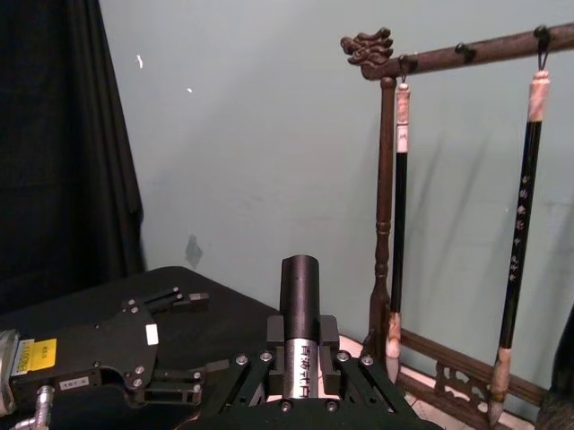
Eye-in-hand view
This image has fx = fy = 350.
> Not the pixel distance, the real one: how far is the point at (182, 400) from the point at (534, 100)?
305 mm
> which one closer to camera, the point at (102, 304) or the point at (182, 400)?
the point at (182, 400)
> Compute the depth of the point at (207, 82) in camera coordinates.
599 mm
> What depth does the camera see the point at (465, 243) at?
362 mm
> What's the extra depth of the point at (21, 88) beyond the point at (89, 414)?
334 mm
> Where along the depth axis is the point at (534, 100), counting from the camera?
205 mm
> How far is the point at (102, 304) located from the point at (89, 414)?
275 mm
